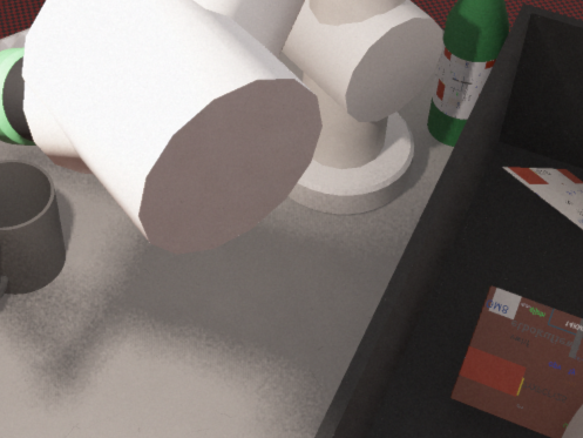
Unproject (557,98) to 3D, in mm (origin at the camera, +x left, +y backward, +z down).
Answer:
(-256, -1061, -116)

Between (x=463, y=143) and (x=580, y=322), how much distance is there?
0.166 metres

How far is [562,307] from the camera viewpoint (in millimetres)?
999

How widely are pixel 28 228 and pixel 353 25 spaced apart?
1.054ft

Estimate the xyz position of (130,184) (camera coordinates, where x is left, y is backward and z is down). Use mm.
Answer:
(76, -519, -16)

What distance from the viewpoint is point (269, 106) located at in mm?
528

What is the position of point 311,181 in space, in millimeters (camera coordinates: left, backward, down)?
(-19, -1041, -35)

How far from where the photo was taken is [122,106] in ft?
1.702

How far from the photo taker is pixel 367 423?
0.878m

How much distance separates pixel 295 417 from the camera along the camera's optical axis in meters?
0.917

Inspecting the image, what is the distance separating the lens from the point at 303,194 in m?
1.051

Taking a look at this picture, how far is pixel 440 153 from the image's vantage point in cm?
112.1

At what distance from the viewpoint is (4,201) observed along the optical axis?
100.3 cm

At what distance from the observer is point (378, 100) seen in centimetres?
96.4

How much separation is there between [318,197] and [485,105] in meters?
0.198
